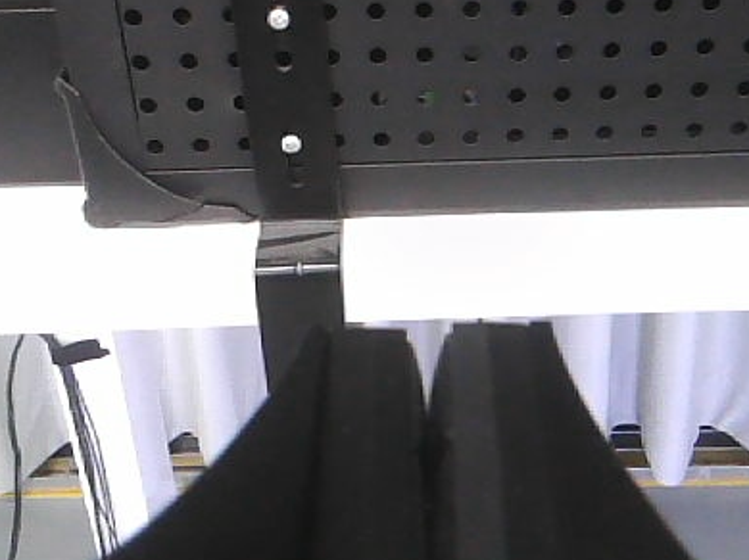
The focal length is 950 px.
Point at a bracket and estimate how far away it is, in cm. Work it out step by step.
Pixel: (277, 8)
Edges: (258, 181), (337, 174)
Apparent size = sqrt((337 - 258)**2 + (181 - 174)**2) = 79 px
Real size ~ 2.8 cm
Distance from the camera = focal length * real size / apparent size = 950 * 2.8 / 79 = 33.7 cm
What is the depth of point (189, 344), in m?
1.19
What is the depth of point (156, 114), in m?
0.34
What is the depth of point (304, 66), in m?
0.33
